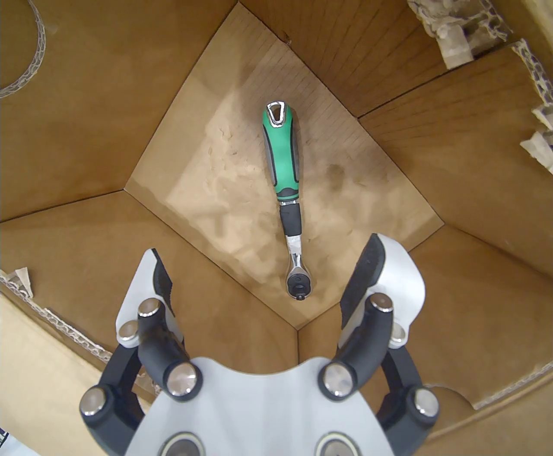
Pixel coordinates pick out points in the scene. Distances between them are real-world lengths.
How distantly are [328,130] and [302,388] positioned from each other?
19.8cm

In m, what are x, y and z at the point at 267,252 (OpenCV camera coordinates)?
(-0.005, 0.029, 0.251)

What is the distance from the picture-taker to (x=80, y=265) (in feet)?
0.505

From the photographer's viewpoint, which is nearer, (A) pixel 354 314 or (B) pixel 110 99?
(A) pixel 354 314

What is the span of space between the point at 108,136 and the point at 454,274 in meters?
0.312

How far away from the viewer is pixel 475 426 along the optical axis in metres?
0.104

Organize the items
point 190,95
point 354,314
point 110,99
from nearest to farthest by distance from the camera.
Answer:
point 354,314
point 110,99
point 190,95

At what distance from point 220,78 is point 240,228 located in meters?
0.152

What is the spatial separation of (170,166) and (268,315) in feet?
0.703

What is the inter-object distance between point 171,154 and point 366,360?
0.776 feet

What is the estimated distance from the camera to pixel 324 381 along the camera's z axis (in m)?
0.057

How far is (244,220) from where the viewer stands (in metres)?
0.238

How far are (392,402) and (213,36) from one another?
27.0 cm

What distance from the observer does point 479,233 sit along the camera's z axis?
164 mm

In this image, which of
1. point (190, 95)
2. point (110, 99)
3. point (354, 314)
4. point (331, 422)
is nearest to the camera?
point (331, 422)

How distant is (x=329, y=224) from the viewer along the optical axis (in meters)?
0.230

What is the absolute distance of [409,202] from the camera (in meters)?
0.214

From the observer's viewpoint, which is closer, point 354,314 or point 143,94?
point 354,314

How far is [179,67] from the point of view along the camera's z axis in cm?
16.9

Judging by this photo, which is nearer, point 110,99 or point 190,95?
point 110,99

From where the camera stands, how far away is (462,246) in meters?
0.183

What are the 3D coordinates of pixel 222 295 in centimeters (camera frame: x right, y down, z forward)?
(-5.5, 7.6, 24.0)

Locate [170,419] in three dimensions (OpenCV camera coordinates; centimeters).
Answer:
(-2.7, 5.2, 5.5)
